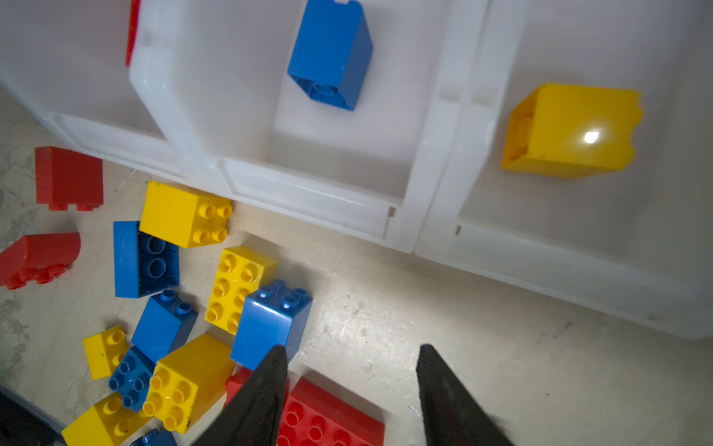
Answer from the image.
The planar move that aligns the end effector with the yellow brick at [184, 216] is 103 millimetres left and 19 millimetres up.
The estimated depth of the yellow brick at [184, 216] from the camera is 156 millimetres.
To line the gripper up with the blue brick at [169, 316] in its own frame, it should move 129 millimetres left and 51 millimetres down.
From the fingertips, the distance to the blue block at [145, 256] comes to 166 millimetres.
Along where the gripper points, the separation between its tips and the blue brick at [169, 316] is 70 millimetres.
